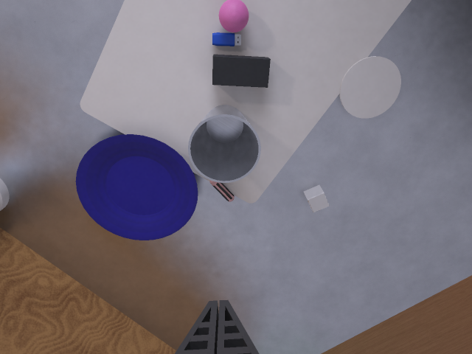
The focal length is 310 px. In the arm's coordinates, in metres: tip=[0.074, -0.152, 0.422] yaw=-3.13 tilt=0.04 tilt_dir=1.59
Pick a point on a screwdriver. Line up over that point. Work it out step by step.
Screwdriver: pixel (223, 190)
Spot straight below the gripper: (224, 111)
Gap right in the image ≈ -0.011 m
Gap up in the image ≈ -0.134 m
Image right, in the arm's axes = (cos(yaw), sin(yaw)) = (cos(-3.13), sin(-3.13)) = (-1.000, -0.012)
Image up, in the arm's axes = (-sin(yaw), cos(yaw)) = (0.012, -1.000)
Move = gap right × image right + gap up × image up = -0.011 × (-1.000, -0.012) + (-0.134) × (0.012, -1.000) = (0.009, 0.134) m
Goal = tip + move = (0.074, -0.152) + (0.009, 0.134) = (0.083, -0.018) m
Length of the move = √(0.009² + 0.134²) = 0.134 m
Already lined up (within 0.02 m)? 0.134 ≥ 0.02, so no
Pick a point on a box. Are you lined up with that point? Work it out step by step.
Box: pixel (240, 71)
Spot straight below the gripper: (224, 111)
Gap right in the image ≈ 0.028 m
Gap up in the image ≈ 0.060 m
Image right, in the arm's axes = (cos(yaw), sin(yaw)) = (cos(-3.13), sin(-3.13)) = (-1.000, -0.012)
Image up, in the arm's axes = (-sin(yaw), cos(yaw)) = (0.012, -1.000)
Move = gap right × image right + gap up × image up = 0.028 × (-1.000, -0.012) + 0.060 × (0.012, -1.000) = (-0.027, -0.060) m
Goal = tip + move = (0.074, -0.152) + (-0.027, -0.060) = (0.047, -0.212) m
Length of the move = √((-0.027)² + (-0.060)²) = 0.066 m
Lined up (within 0.02 m)? 0.066 ≥ 0.02, so no
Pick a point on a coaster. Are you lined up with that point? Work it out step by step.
Coaster: pixel (370, 87)
Spot straight below the gripper: (224, 111)
Gap right in the image ≈ 0.224 m
Gap up in the image ≈ 0.023 m
Image right, in the arm's axes = (cos(yaw), sin(yaw)) = (cos(-3.13), sin(-3.13)) = (-1.000, -0.012)
Image up, in the arm's axes = (-sin(yaw), cos(yaw)) = (0.012, -1.000)
Move = gap right × image right + gap up × image up = 0.224 × (-1.000, -0.012) + 0.023 × (0.012, -1.000) = (-0.224, -0.026) m
Goal = tip + move = (0.074, -0.152) + (-0.224, -0.026) = (-0.150, -0.178) m
Length of the move = √((-0.224)² + (-0.026)²) = 0.226 m
Lined up (within 0.02 m)? 0.226 ≥ 0.02, so no
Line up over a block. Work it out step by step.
Block: pixel (316, 198)
Spot straight below the gripper: (224, 111)
Gap right in the image ≈ 0.147 m
Gap up in the image ≈ -0.152 m
Image right, in the arm's axes = (cos(yaw), sin(yaw)) = (cos(-3.13), sin(-3.13)) = (-1.000, -0.012)
Image up, in the arm's axes = (-sin(yaw), cos(yaw)) = (0.012, -1.000)
Move = gap right × image right + gap up × image up = 0.147 × (-1.000, -0.012) + (-0.152) × (0.012, -1.000) = (-0.149, 0.150) m
Goal = tip + move = (0.074, -0.152) + (-0.149, 0.150) = (-0.075, -0.002) m
Length of the move = √((-0.149)² + 0.150²) = 0.211 m
Already lined up (within 0.02 m)? 0.211 ≥ 0.02, so no
